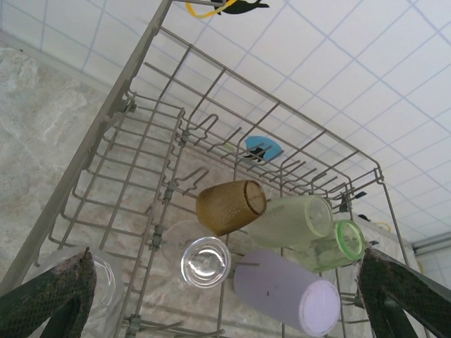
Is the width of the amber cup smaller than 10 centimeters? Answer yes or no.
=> yes
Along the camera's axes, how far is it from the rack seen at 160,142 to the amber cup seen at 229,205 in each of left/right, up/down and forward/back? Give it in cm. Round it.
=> right 12 centimeters / down 10 centimeters / back 13 centimeters
